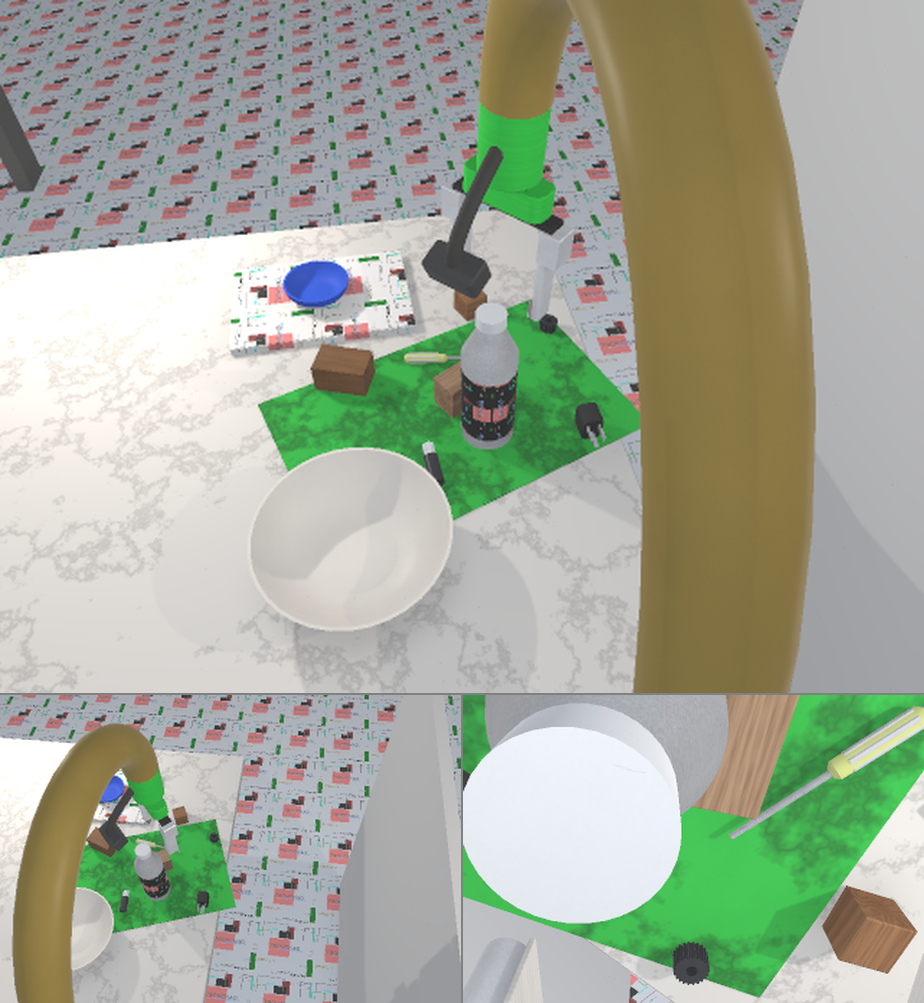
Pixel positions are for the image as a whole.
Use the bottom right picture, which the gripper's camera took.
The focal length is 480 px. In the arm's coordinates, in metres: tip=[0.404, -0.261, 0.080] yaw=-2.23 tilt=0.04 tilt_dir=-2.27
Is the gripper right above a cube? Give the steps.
Cube: pixel (868, 930)
Where the gripper would land: (692, 798)
Offset right in the picture ≈ 0.097 m
Offset up in the picture ≈ -0.079 m
Picture right, in the arm's axes = (cos(yaw), sin(yaw)) = (cos(-2.23), sin(-2.23)) = (-0.612, -0.790)
Picture up, in the arm's axes = (-sin(yaw), cos(yaw)) = (0.790, -0.612)
Move = offset right × picture right + offset up × picture up = 0.097 × (-0.612, -0.790) + (-0.079) × (0.790, -0.612) = (-0.122, -0.028) m
New position = tip + move = (0.404, -0.261) + (-0.122, -0.028) = (0.282, -0.289) m
Length of the move = √((-0.122)² + (-0.028)²) = 0.125 m
Lined up (within 0.02 m)? 0.125 ≥ 0.02, so no
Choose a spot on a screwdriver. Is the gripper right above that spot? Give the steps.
Screwdriver: pixel (855, 758)
Where the gripper would land: (692, 798)
Offset right in the picture ≈ 0.080 m
Offset up in the picture ≈ 0.009 m
Picture right, in the arm's axes = (cos(yaw), sin(yaw)) = (cos(-2.23), sin(-2.23)) = (-0.612, -0.790)
Picture up, in the arm's axes = (-sin(yaw), cos(yaw)) = (0.790, -0.612)
Move = offset right × picture right + offset up × picture up = 0.080 × (-0.612, -0.790) + 0.009 × (0.790, -0.612) = (-0.042, -0.069) m
New position = tip + move = (0.404, -0.261) + (-0.042, -0.069) = (0.362, -0.330) m
Length of the move = √((-0.042)² + (-0.069)²) = 0.081 m
Lined up (within 0.02 m)? 0.081 ≥ 0.02, so no
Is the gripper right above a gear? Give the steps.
Gear: pixel (690, 963)
Where the gripper would land: (692, 798)
Offset right in the picture ≈ 0.006 m
Offset up in the picture ≈ -0.117 m
Picture right, in the arm's axes = (cos(yaw), sin(yaw)) = (cos(-2.23), sin(-2.23)) = (-0.612, -0.790)
Picture up, in the arm's axes = (-sin(yaw), cos(yaw)) = (0.790, -0.612)
Move = offset right × picture right + offset up × picture up = 0.006 × (-0.612, -0.790) + (-0.117) × (0.790, -0.612) = (-0.096, 0.067) m
New position = tip + move = (0.404, -0.261) + (-0.096, 0.067) = (0.308, -0.194) m
Length of the move = √((-0.096)² + 0.067²) = 0.117 m
Lined up (within 0.02 m)? 0.117 ≥ 0.02, so no
